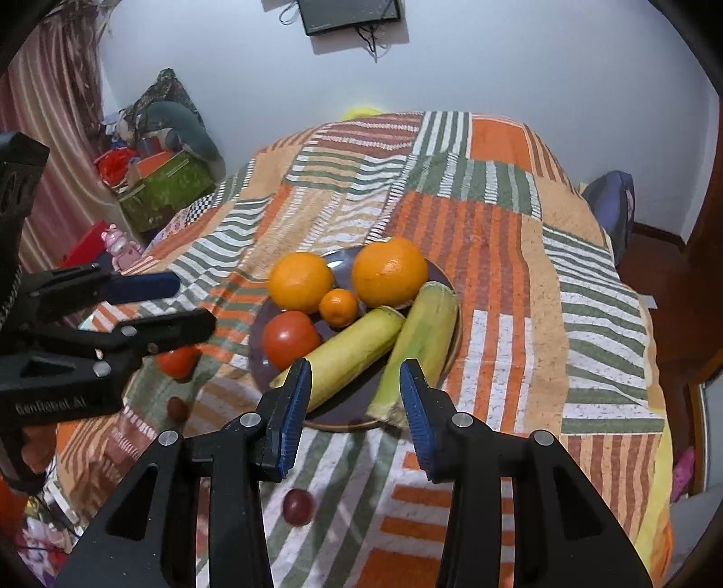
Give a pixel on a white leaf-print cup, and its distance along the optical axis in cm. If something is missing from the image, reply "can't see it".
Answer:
can't see it
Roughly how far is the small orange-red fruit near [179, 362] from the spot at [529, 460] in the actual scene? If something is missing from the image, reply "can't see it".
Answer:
29.6 cm
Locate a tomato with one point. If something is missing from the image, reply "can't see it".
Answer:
[292, 339]
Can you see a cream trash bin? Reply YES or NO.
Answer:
NO
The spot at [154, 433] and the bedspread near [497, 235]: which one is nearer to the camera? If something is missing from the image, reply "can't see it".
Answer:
the spot at [154, 433]
